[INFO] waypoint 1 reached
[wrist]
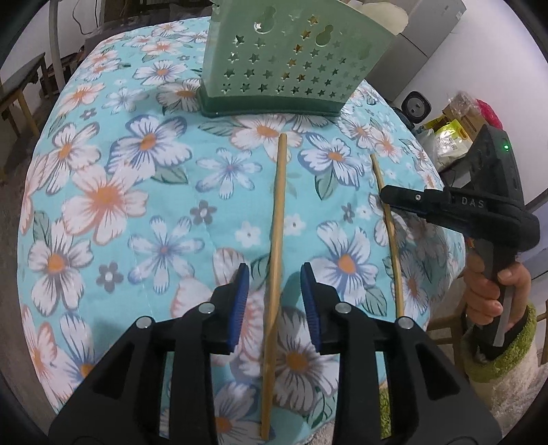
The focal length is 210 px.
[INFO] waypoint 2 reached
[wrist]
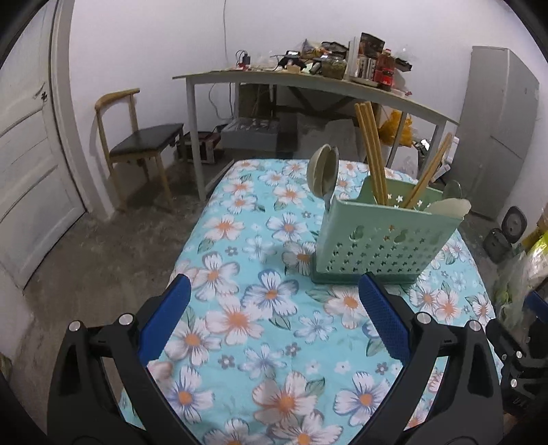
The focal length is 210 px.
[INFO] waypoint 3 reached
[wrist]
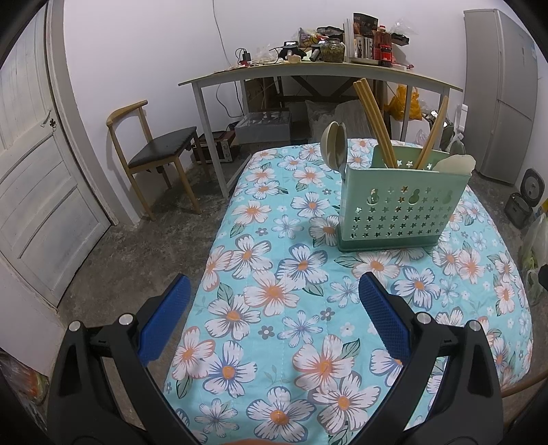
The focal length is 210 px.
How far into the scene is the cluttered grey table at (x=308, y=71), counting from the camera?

646mm

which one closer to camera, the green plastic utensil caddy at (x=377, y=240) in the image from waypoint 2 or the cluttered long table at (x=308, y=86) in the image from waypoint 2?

the green plastic utensil caddy

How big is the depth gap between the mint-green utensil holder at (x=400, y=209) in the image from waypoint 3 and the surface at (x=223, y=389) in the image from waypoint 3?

68mm

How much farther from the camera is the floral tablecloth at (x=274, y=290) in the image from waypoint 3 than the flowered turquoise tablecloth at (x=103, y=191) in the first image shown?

152mm

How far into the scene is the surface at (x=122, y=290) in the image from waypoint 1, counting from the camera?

92mm

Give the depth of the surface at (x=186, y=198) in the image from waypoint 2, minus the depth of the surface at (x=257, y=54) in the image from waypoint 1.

1078mm

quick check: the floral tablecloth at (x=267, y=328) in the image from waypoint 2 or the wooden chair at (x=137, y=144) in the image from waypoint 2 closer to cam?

the floral tablecloth

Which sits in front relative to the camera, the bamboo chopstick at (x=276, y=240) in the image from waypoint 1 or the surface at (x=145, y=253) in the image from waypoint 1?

the surface at (x=145, y=253) in the image from waypoint 1

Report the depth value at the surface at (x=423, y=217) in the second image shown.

191mm

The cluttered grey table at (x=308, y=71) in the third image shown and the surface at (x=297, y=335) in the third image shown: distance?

816mm

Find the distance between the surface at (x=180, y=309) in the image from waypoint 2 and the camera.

95mm

